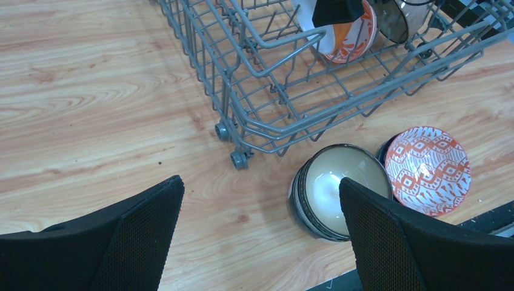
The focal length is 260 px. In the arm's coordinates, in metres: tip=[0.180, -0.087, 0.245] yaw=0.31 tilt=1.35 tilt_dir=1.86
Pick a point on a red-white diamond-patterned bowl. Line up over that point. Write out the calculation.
Red-white diamond-patterned bowl: at (427, 160)
Where the gripper would land: (238, 239)
Error right in the picture ≈ 0.264 m
Error up in the picture ≈ 0.110 m
Picture right, in the arm's axes = (cos(yaw), sin(yaw)) = (cos(0.31), sin(0.31)) = (0.952, 0.305)
Picture up, in the arm's axes = (-sin(yaw), cos(yaw)) = (-0.305, 0.952)
Move = error right · picture right + error up · picture up = 0.264 · (0.952, 0.305) + 0.110 · (-0.305, 0.952) = (0.218, 0.185) m
Goal = tip + move = (0.180, -0.087) + (0.218, 0.185) = (0.398, 0.098) m
Length of the move = √(0.218² + 0.185²) = 0.286 m
Already lined up (within 0.02 m)? 0.286 ≥ 0.02, so no
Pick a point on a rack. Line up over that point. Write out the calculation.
Rack: at (284, 94)
Where the gripper would land: (238, 239)
Error right in the picture ≈ 0.059 m
Error up in the picture ≈ 0.226 m
Picture right, in the arm's axes = (cos(yaw), sin(yaw)) = (cos(0.31), sin(0.31)) = (0.952, 0.305)
Picture up, in the arm's axes = (-sin(yaw), cos(yaw)) = (-0.305, 0.952)
Move = error right · picture right + error up · picture up = 0.059 · (0.952, 0.305) + 0.226 · (-0.305, 0.952) = (-0.013, 0.233) m
Goal = tip + move = (0.180, -0.087) + (-0.013, 0.233) = (0.167, 0.146) m
Length of the move = √((-0.013)² + 0.233²) = 0.233 m
Already lined up (within 0.02 m)? 0.233 ≥ 0.02, so no
